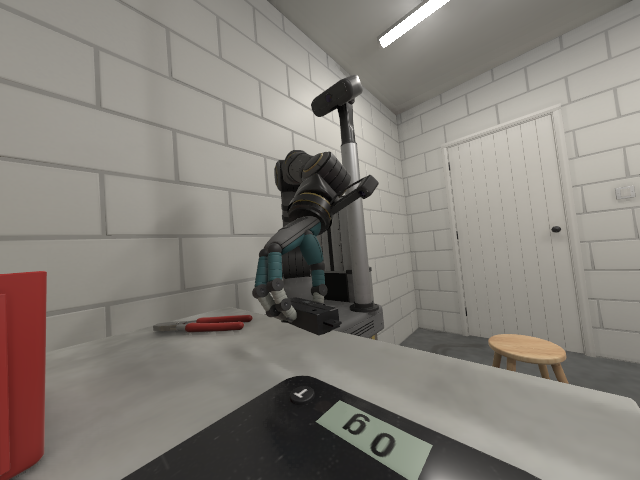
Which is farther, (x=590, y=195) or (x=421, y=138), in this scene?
(x=421, y=138)

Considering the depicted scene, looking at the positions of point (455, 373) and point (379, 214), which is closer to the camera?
point (455, 373)

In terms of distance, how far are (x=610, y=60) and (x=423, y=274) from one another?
2.200 meters

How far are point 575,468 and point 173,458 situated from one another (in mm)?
209

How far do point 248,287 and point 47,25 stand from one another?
1126mm

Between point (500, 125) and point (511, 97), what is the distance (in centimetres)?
24.6

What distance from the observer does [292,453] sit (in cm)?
11.8

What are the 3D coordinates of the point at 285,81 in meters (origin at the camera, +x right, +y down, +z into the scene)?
(-0.223, -1.024, 1.455)

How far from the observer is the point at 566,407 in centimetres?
15.5

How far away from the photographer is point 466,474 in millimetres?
100

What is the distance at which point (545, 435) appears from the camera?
13.5 centimetres

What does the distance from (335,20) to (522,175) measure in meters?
2.010

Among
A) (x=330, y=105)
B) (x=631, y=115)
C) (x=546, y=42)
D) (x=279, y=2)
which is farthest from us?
(x=546, y=42)

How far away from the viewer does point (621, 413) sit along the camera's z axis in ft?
0.479

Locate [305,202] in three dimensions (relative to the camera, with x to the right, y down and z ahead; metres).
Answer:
(-0.019, -0.049, 0.293)

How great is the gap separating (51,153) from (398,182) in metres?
2.657

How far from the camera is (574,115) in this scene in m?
1.806

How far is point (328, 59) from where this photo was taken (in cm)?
183.2

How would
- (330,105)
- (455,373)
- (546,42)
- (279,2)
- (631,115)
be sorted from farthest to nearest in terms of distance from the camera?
(546,42) > (631,115) > (279,2) > (330,105) > (455,373)

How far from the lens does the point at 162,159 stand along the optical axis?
0.908 metres

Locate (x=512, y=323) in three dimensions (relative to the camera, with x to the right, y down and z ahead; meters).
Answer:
(1.792, 0.777, 2.096)

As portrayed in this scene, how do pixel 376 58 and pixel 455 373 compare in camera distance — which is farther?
pixel 376 58

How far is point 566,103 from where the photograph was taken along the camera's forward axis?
1.833 m
